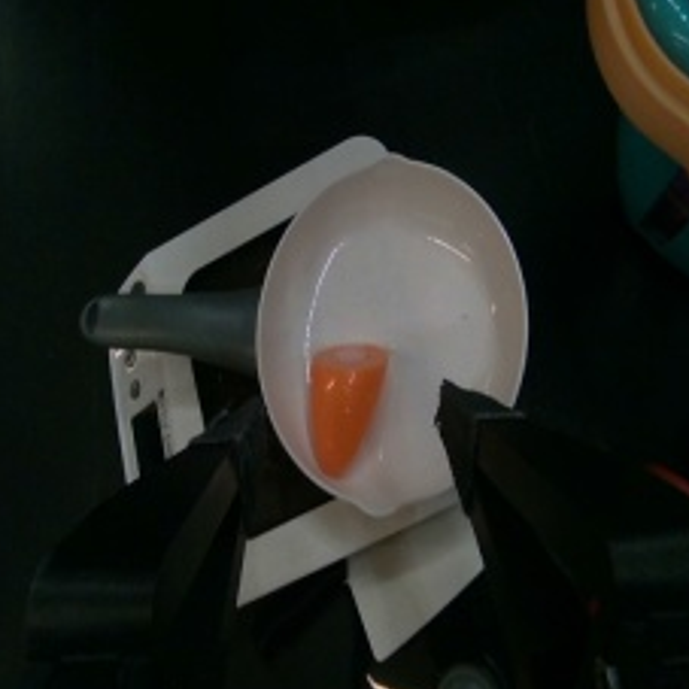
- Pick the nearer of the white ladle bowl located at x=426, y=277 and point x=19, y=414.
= white ladle bowl located at x=426, y=277
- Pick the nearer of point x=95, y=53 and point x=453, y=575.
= point x=453, y=575
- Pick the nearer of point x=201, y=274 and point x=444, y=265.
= point x=444, y=265
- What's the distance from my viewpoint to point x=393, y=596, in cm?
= 21.6
